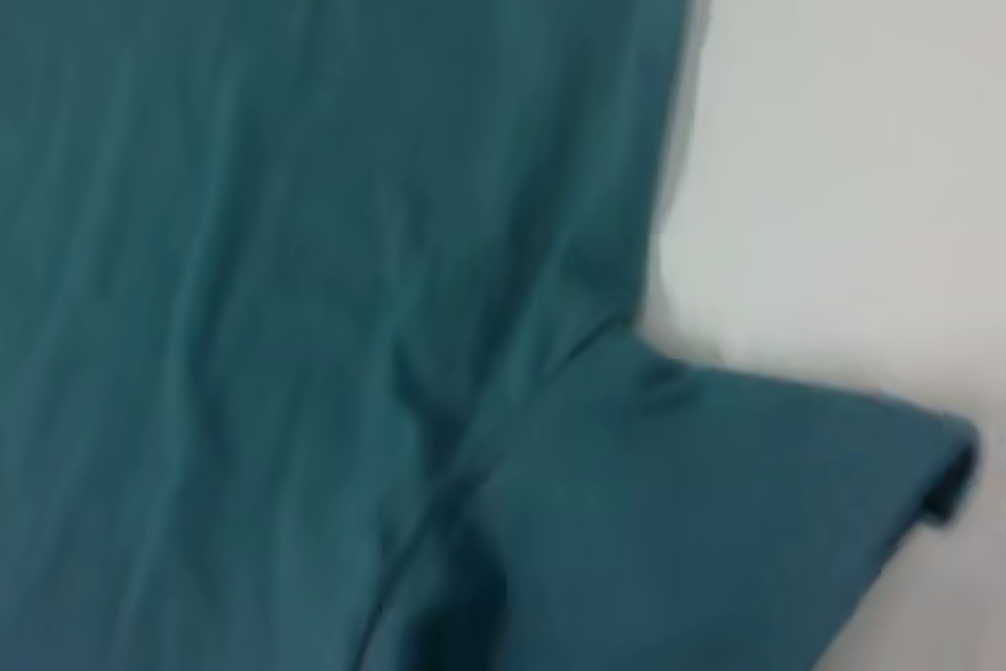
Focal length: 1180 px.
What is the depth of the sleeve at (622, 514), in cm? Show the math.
Actual span ≈ 7.7 cm
Endpoints: (484, 479), (871, 578)
Span in pixels = √((871 − 484)² + (578 − 479)²) = 399 px
Depth = focal length × actual span / span in pixels = 1180 × 7.7 / 399 = 22.8 cm
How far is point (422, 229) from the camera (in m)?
0.285
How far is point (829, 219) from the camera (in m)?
0.249
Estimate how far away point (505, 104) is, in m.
0.291
